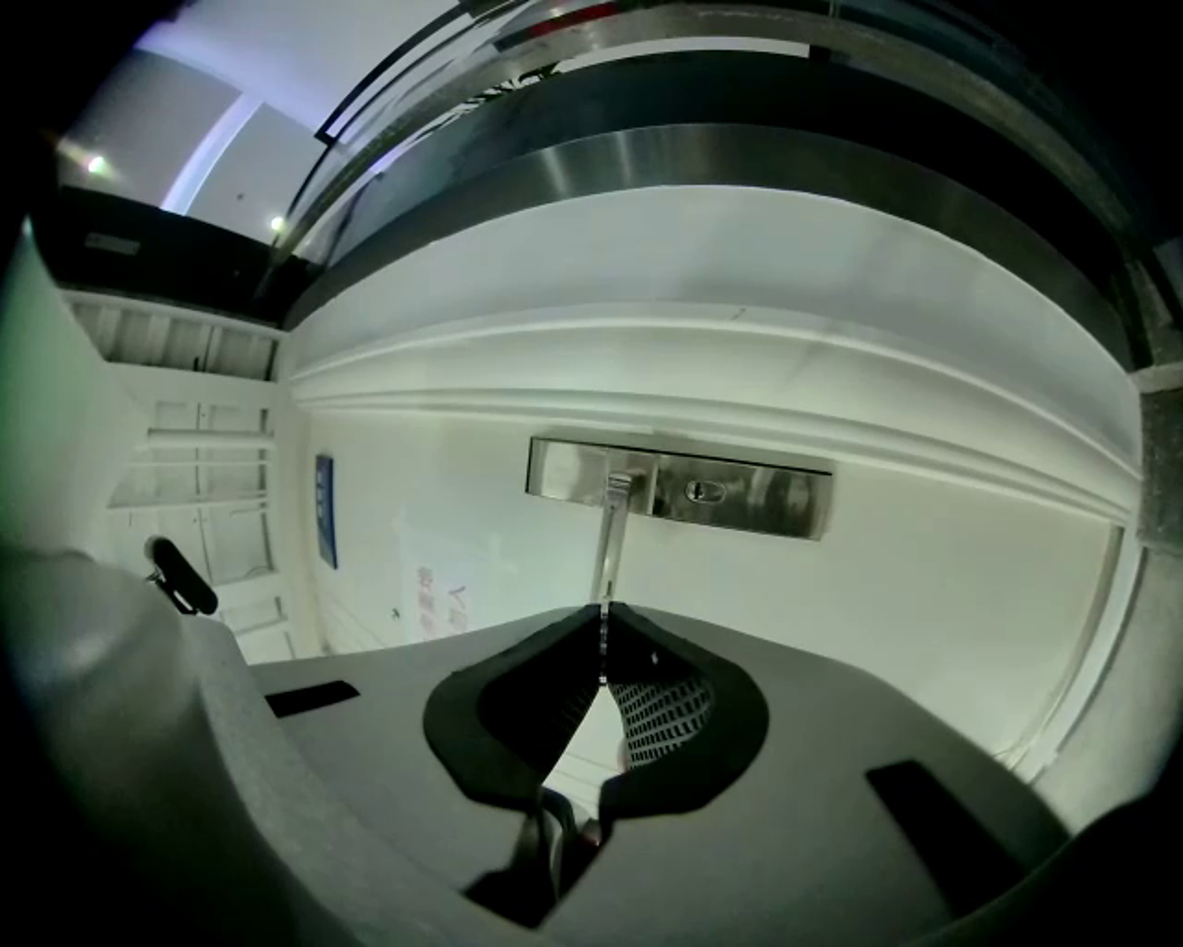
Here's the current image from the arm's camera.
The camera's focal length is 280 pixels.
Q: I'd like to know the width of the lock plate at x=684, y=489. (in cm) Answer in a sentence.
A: The real width of the lock plate at x=684, y=489 is roughly 6.7 cm.
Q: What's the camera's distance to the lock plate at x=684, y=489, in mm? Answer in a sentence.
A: The camera is separated from the lock plate at x=684, y=489 by 268 mm.
